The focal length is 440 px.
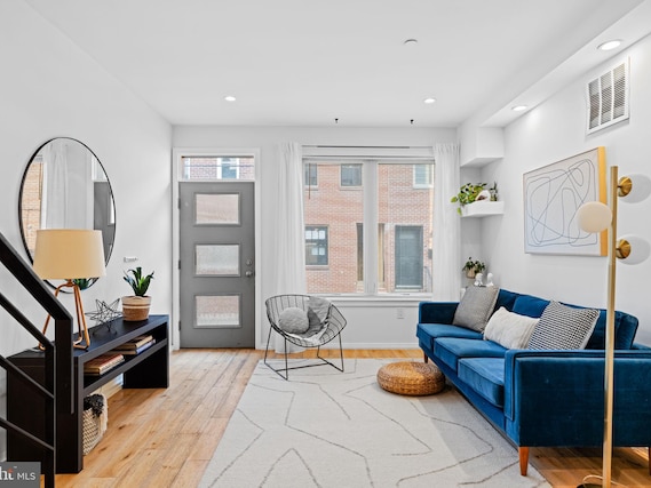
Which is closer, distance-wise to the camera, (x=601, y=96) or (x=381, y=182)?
(x=601, y=96)

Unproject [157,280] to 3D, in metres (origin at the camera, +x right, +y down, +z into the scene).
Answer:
(-1.73, 0.38, 4.51)

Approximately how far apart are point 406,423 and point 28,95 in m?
3.09

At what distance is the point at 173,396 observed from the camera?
3.51 m

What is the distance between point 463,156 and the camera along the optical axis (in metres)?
4.90

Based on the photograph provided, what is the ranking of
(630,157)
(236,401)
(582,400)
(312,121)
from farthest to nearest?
(312,121) > (236,401) > (630,157) > (582,400)

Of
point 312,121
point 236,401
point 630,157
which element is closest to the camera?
point 630,157

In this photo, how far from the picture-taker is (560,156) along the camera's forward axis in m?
3.42

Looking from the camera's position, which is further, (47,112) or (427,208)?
(427,208)

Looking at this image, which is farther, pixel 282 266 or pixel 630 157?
pixel 282 266

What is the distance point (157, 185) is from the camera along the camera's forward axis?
4558mm

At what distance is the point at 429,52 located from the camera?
10.3 feet

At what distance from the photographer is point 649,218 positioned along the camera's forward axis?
2530mm

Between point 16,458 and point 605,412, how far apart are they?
9.79 feet

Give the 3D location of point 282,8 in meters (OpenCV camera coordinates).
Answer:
(-0.26, -1.39, 2.59)

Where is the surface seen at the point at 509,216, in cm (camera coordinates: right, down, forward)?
(181, -27, 430)

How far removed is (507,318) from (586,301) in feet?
1.80

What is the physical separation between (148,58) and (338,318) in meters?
2.78

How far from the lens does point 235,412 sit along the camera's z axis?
10.3ft

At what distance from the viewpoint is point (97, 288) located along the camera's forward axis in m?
3.34

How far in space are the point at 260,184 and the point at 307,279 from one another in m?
1.23

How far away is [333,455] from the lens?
248 cm

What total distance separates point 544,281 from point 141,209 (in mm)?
3659
